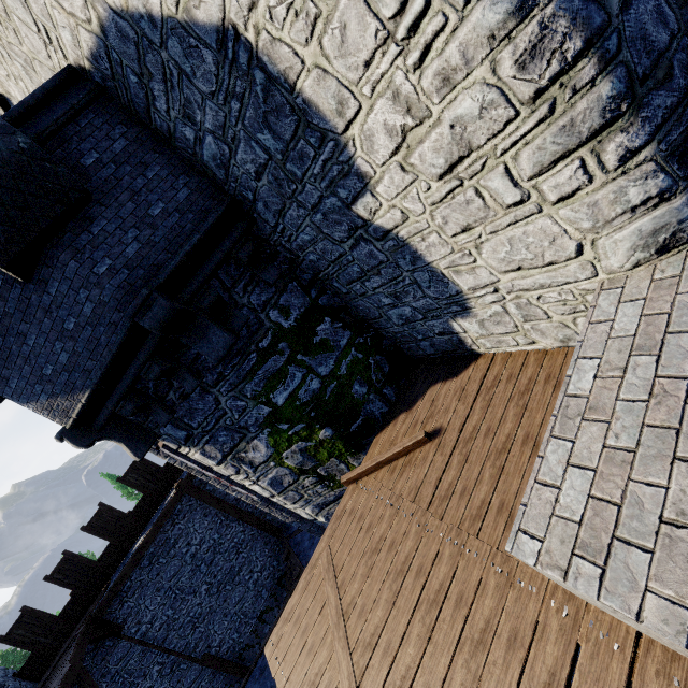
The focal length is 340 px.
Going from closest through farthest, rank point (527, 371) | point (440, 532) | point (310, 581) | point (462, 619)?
point (462, 619)
point (440, 532)
point (527, 371)
point (310, 581)

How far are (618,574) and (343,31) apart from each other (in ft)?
13.0

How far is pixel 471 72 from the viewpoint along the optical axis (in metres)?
2.36

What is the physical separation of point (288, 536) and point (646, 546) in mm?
15230

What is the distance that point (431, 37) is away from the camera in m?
2.30

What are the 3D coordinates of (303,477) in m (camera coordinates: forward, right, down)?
(7.19, -0.84, 2.80)

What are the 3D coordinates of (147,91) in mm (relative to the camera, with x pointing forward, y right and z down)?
(4277, -2439, -3134)

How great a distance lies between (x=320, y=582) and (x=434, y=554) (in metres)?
2.26

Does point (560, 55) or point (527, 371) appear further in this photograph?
point (527, 371)

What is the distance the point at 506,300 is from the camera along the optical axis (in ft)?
13.6

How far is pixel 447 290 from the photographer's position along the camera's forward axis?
460 cm

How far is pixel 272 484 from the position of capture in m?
7.35

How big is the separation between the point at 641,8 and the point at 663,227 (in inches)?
57.1

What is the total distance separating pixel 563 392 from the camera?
2.86 m

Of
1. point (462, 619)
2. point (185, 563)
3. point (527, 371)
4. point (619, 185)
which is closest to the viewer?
point (619, 185)

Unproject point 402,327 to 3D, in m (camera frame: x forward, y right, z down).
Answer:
(6.23, 1.06, -0.30)

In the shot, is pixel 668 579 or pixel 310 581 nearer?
pixel 668 579

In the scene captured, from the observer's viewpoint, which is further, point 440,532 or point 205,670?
point 205,670

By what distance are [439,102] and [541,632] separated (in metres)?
4.34

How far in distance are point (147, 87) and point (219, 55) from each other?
1581 mm

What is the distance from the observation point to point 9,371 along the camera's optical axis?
5410 millimetres

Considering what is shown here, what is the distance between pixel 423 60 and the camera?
2.45 meters

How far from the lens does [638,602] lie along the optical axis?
1805 millimetres
